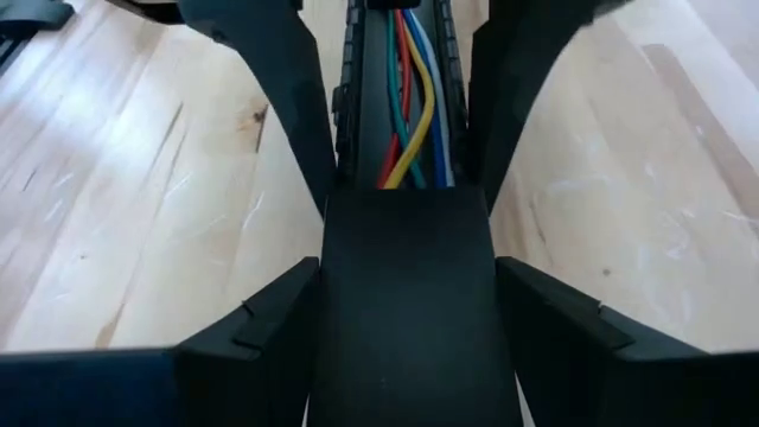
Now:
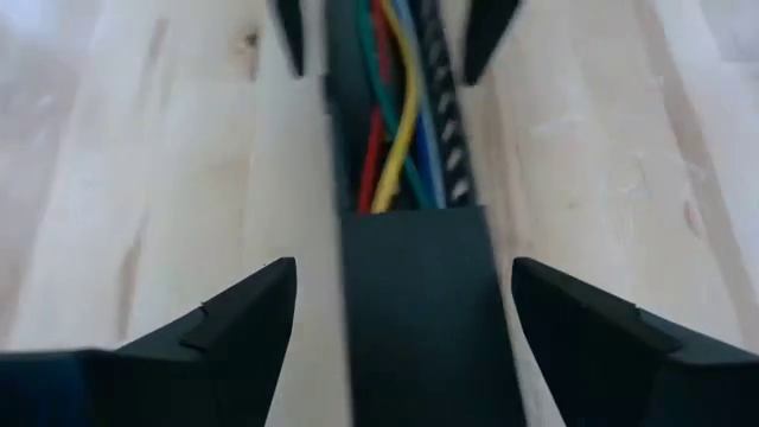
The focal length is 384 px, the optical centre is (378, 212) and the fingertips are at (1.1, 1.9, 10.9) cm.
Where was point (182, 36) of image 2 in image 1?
[195, 117]
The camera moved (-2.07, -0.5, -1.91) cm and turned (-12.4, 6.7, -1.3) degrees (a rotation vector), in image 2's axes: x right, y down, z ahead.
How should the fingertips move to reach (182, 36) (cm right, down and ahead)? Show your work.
Same point in image 1: (195, 117)
Lens distortion: small
Corrected for the turn = (195, 117) rotated by (12.4, -6.7, 1.3) degrees = (120, 6)
Disparity in x = 120 - 182 = -62 px
Pixels from centre = 120 - 378 = -258 px
Depth = (focal length * move right - pixels from centre * move ahead) / disparity = (384 * (-2.07) - (-258) * (-1.91)) / (-62) = (-794.88 - 492.78) / (-62) = -1287.66 / (-62) = 20.8 cm
Right of the camera ~ -10.7 cm
Down from the camera ~ -9.7 cm
Offset = (right, down, depth) - fingertips = (-10.7, -9.7, 20.8) - (1.1, 1.9, 10.9) = (-11.8, -11.6, 9.9) cm
Between the fingers? no
